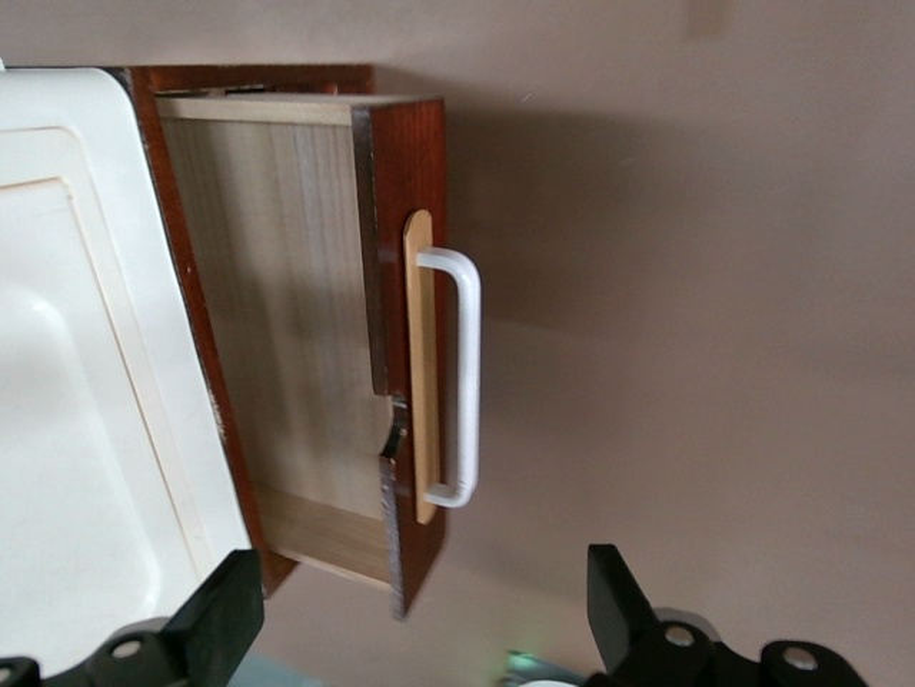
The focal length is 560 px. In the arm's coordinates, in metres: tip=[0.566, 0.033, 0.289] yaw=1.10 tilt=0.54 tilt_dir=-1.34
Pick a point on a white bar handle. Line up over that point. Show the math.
White bar handle: pixel (466, 379)
Going straight down, the gripper lands at: (608, 244)
Offset right in the picture ≈ -0.044 m
Offset up in the picture ≈ -0.037 m
Picture right, in the arm's axes = (cos(yaw), sin(yaw)) = (cos(1.10), sin(1.10)) = (0.454, 0.891)
Picture up, in the arm's axes = (-sin(yaw), cos(yaw)) = (-0.891, 0.454)
Move = offset right × picture right + offset up × picture up = -0.044 × (0.454, 0.891) + (-0.037) × (-0.891, 0.454) = (0.013, -0.056) m
Goal = tip + move = (0.566, 0.033) + (0.013, -0.056) = (0.579, -0.023) m
Distance to move = √(0.013² + (-0.056)²) = 0.057 m
Lined up already (within 0.02 m)? 0.057 ≥ 0.02, so no
